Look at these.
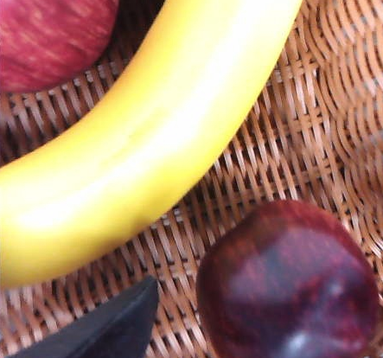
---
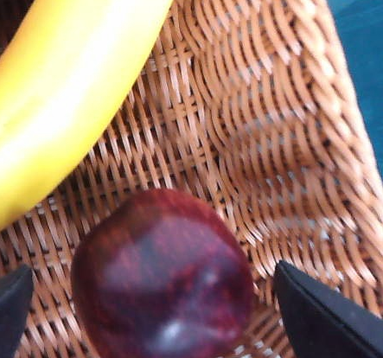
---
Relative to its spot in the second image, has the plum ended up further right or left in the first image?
right
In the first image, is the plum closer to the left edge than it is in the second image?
no
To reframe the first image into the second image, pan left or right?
right
